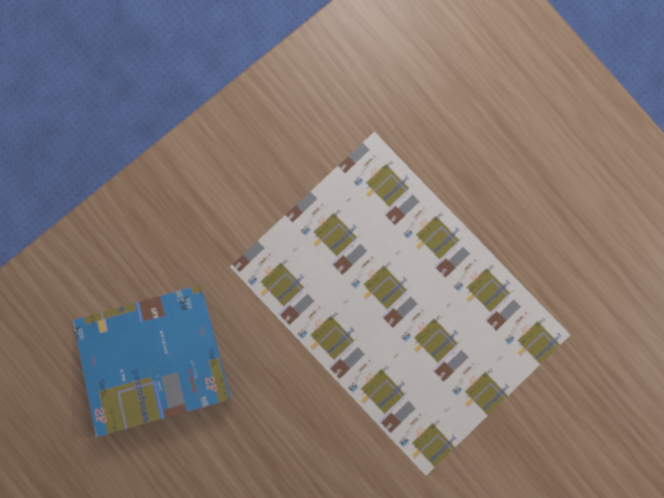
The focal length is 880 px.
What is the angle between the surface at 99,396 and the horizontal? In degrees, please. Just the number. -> 10
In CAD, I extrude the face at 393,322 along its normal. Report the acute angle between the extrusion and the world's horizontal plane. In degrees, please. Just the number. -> 90
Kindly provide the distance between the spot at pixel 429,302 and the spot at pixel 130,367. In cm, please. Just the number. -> 31.7
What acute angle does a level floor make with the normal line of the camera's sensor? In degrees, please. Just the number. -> 85
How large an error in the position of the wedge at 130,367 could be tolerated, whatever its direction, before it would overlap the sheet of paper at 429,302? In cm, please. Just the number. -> 3.6
